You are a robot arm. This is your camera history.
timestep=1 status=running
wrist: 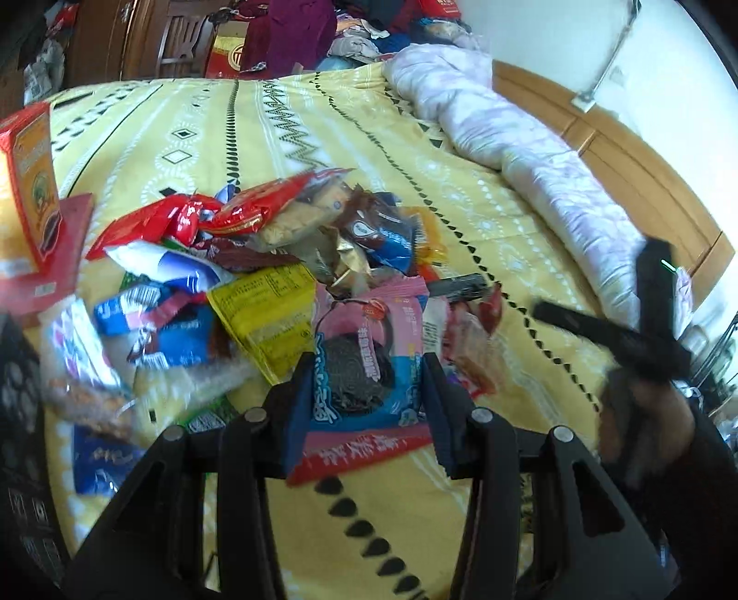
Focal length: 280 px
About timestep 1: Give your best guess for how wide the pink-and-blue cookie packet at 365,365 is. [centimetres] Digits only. 4.3
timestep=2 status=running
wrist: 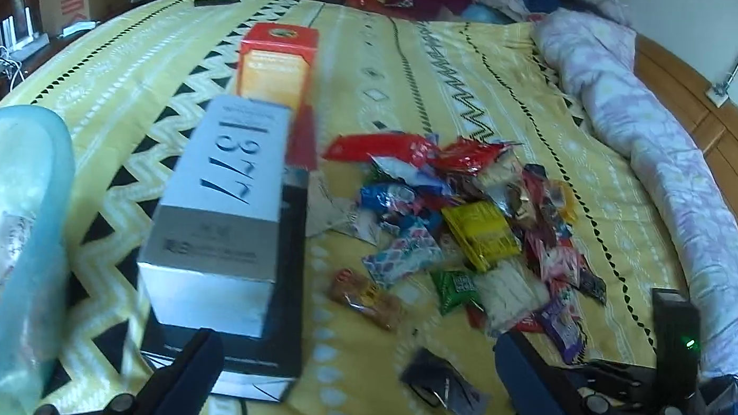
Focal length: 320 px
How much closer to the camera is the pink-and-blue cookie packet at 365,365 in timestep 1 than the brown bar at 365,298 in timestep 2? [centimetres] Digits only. 17.5
